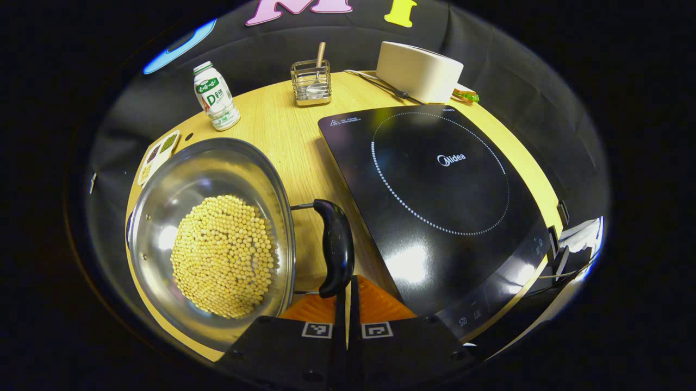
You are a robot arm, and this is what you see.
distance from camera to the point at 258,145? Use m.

Roughly 0.254 m from the viewpoint.

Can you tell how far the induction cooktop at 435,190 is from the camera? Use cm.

Looks like 15.9 cm.

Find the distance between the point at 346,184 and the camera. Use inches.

Maybe 6.6 in.

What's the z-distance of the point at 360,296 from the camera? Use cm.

Somewhere near 9.7 cm.

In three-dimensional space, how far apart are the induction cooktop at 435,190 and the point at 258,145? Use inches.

Just about 10.8 in.

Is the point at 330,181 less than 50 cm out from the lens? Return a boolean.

true

